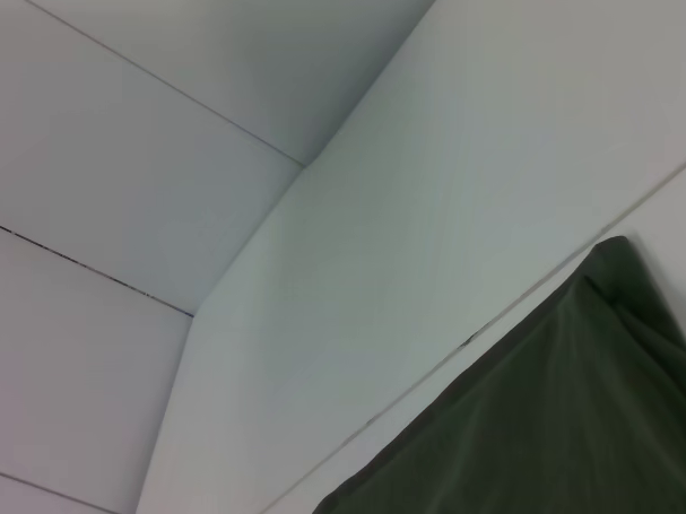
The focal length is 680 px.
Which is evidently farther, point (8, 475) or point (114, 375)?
point (114, 375)

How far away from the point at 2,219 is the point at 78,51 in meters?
0.333

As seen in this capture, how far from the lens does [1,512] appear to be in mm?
883

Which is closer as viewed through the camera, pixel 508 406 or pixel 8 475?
pixel 508 406

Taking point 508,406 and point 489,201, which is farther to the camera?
point 489,201

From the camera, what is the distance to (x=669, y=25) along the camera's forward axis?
42.7cm

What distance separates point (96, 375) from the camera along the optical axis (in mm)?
1081

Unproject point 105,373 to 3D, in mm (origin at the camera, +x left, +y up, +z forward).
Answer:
(377, -185, 1094)

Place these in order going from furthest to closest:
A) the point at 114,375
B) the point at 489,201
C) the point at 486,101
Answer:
the point at 114,375, the point at 486,101, the point at 489,201

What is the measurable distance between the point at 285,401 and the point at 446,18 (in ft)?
1.586

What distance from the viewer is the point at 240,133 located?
103.2 cm

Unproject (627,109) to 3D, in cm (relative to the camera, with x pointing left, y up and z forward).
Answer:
(-17.4, 9.1, 42.3)

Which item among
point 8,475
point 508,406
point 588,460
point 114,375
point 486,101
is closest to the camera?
point 588,460

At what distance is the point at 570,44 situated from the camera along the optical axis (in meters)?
0.526

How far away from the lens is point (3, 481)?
2.973 feet

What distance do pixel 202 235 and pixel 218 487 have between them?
0.522 m

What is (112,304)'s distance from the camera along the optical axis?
117.7 centimetres

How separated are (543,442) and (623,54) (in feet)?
0.871

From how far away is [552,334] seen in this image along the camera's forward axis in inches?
14.85

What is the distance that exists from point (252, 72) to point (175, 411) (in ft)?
1.709

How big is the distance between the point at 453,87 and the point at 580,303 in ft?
1.262

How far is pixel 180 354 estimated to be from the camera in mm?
1207

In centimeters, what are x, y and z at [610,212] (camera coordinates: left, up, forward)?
(-15.2, 2.5, 39.0)
